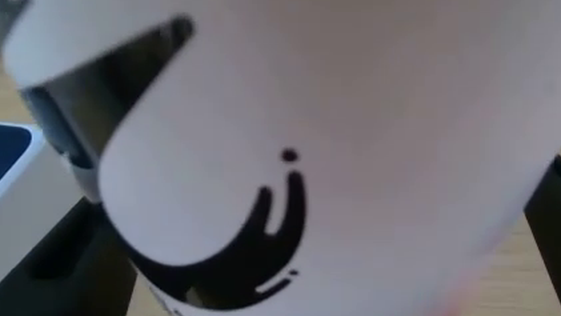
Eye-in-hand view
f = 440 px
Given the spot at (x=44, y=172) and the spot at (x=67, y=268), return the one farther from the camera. That's the spot at (x=44, y=172).
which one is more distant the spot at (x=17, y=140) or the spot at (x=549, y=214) The spot at (x=17, y=140) is more distant.
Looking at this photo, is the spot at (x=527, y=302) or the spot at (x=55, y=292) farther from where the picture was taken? It would be the spot at (x=527, y=302).
